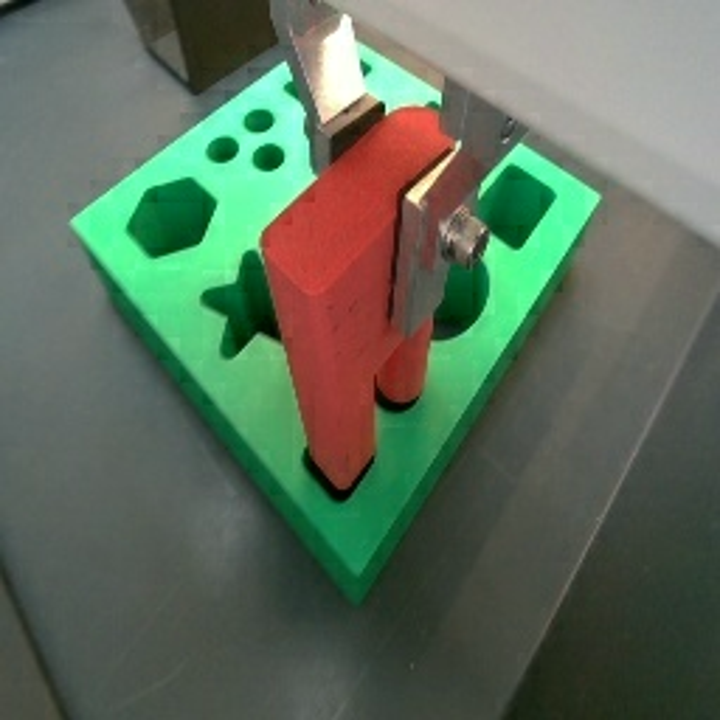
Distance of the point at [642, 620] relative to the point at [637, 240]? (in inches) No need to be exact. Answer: About 9 inches.
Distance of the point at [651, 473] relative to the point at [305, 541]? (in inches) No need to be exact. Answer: About 7 inches.
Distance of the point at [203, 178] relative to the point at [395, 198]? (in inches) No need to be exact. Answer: About 8 inches.
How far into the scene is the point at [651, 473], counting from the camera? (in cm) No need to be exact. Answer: About 23 centimeters.
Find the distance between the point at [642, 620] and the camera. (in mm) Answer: About 165 millimeters.
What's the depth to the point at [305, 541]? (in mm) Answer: About 221 millimeters.
